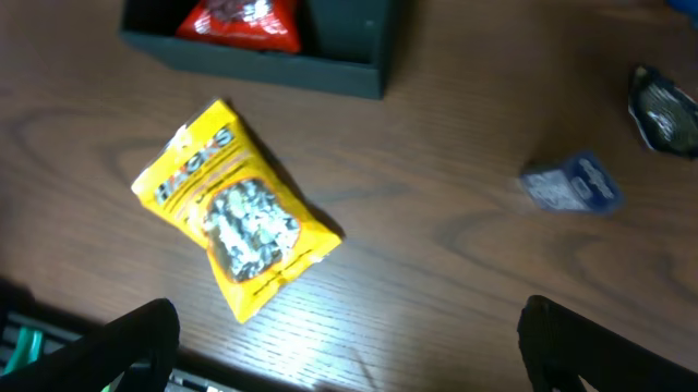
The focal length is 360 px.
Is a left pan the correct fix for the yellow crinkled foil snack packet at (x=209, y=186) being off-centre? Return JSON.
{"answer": "yes"}

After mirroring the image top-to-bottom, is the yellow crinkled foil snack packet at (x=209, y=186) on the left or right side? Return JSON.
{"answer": "left"}

